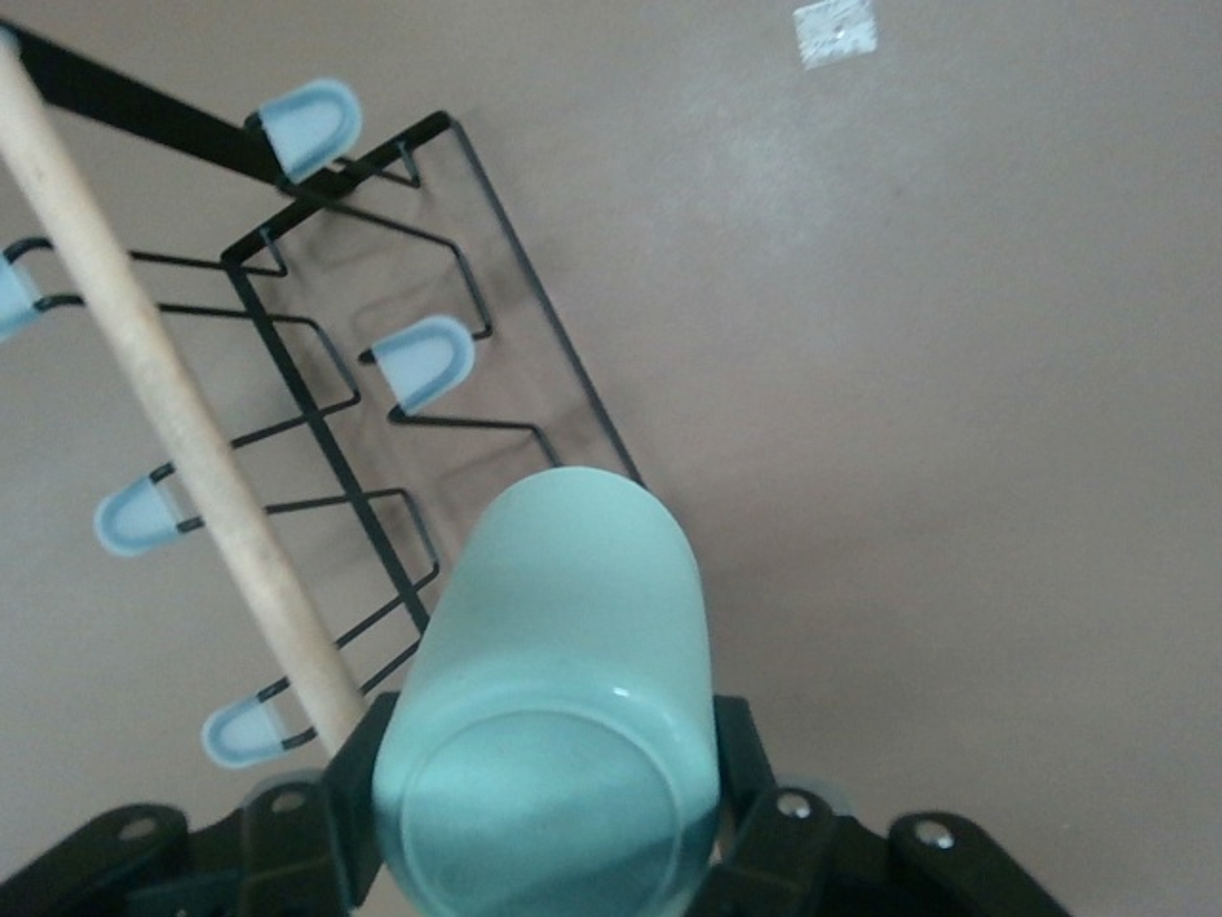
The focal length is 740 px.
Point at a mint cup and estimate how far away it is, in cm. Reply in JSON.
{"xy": [545, 778], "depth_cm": 11.4}
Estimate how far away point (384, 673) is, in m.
0.372
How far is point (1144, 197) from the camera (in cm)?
28.9
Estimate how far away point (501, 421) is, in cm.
34.9
